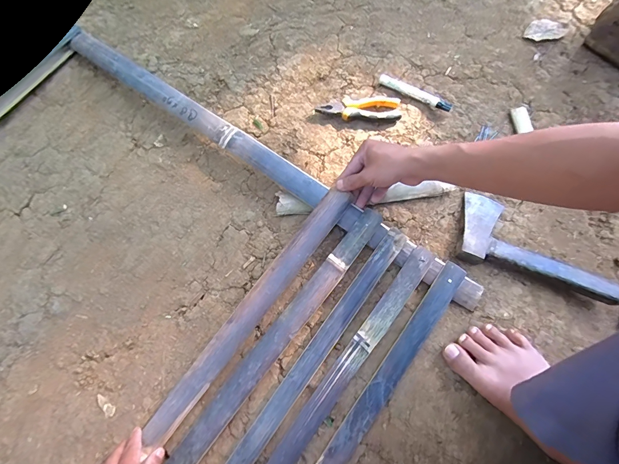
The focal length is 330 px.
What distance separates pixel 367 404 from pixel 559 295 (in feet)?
1.18

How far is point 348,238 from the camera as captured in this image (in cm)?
51.6

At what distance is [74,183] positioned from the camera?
602mm

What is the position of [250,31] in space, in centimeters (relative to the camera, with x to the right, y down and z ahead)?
(-12.5, -42.7, 69.9)

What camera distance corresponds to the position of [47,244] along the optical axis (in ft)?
1.89

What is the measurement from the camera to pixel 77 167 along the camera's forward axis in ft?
2.01

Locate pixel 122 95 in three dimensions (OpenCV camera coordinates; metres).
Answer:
(-0.371, -0.271, 0.653)

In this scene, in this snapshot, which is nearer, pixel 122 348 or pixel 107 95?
pixel 122 348

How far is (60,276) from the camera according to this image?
0.56 m

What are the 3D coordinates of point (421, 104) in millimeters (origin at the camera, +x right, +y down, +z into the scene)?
(211, -240, 618)

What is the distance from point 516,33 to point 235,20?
59.1cm

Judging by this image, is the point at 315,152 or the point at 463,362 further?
the point at 315,152

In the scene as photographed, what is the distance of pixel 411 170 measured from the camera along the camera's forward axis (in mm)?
446

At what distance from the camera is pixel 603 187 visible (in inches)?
12.05

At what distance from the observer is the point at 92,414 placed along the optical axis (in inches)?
19.44

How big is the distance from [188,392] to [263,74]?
57.6 centimetres

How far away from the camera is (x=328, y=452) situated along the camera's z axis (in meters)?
0.45

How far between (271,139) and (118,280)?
1.188ft

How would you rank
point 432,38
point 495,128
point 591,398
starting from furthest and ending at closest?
point 432,38, point 495,128, point 591,398

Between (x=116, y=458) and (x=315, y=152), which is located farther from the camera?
(x=315, y=152)

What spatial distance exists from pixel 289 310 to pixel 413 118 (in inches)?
16.43

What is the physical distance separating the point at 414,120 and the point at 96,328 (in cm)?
65.8

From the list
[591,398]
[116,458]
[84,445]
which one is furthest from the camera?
[84,445]
